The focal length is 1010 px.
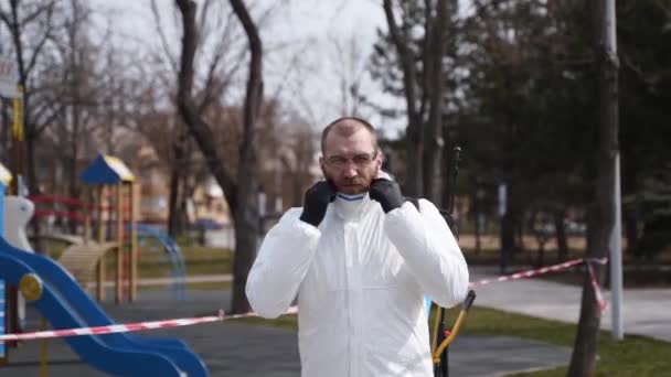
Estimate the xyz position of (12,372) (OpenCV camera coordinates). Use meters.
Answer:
(-3.32, 1.89, 10.37)

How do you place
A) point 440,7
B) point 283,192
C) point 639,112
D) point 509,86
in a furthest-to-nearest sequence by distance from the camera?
point 283,192
point 509,86
point 639,112
point 440,7

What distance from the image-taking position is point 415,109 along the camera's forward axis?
15547 mm

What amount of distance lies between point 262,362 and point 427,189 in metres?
5.29

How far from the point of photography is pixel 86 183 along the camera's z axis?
2062 cm

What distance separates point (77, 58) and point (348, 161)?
82.7ft

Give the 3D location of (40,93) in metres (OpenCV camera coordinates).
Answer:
(-7.56, -2.45, 25.81)

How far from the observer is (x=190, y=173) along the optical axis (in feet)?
155

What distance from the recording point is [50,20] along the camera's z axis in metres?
23.6

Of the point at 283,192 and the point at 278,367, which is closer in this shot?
the point at 278,367

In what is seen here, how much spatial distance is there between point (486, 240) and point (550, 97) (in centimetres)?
2508

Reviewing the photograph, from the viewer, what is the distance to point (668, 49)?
21844 mm

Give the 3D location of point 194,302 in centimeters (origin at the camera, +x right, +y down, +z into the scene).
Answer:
(-268, 217, 1916)

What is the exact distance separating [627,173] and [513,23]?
323 inches

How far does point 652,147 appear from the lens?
22500 mm

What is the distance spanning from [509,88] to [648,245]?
6964 mm

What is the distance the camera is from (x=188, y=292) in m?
21.7

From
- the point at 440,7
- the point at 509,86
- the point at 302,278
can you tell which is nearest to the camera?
the point at 302,278

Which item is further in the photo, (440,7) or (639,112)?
(639,112)

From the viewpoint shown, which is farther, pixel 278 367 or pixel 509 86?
pixel 509 86

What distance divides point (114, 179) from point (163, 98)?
16.0 meters

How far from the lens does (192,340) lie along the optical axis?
13211 mm

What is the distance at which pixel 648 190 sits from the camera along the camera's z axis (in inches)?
807
